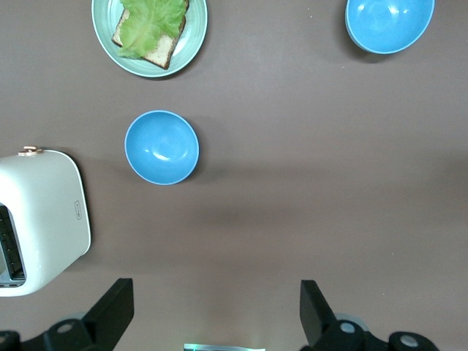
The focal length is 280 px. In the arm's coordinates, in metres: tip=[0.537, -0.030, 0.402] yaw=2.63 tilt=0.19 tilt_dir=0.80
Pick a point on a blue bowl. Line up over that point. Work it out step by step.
Blue bowl: pixel (161, 142)
Going straight down, the gripper lands at: (241, 154)
Offset right in the picture: about -0.155 m
Offset up in the picture: about 0.024 m
Picture right, in the arm's axes = (cos(yaw), sin(yaw)) = (cos(2.63), sin(2.63)) = (-0.872, 0.490)
Picture up, in the arm's axes = (-sin(yaw), cos(yaw)) = (-0.490, -0.872)
Move = offset right * picture right + offset up * picture up = -0.155 * (-0.872, 0.490) + 0.024 * (-0.490, -0.872) = (0.123, -0.097) m
New position = tip + move = (0.537, -0.030) + (0.123, -0.097) = (0.660, -0.127) m
Length of the move = sqrt(0.123^2 + (-0.097)^2) = 0.157 m
Lined up already (within 0.02 m)? 0.157 >= 0.02, so no
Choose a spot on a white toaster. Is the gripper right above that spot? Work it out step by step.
White toaster: pixel (44, 222)
Going straight down, the gripper lands at: (241, 154)
Offset right in the picture: about -0.317 m
Offset up in the picture: about -0.084 m
Picture right, in the arm's axes = (cos(yaw), sin(yaw)) = (cos(2.63), sin(2.63)) = (-0.872, 0.490)
Picture up, in the arm's axes = (-sin(yaw), cos(yaw)) = (-0.490, -0.872)
Move = offset right * picture right + offset up * picture up = -0.317 * (-0.872, 0.490) + (-0.084) * (-0.490, -0.872) = (0.318, -0.082) m
New position = tip + move = (0.537, -0.030) + (0.318, -0.082) = (0.855, -0.112) m
Length of the move = sqrt(0.318^2 + (-0.082)^2) = 0.328 m
Lined up (within 0.02 m)? 0.328 >= 0.02, so no
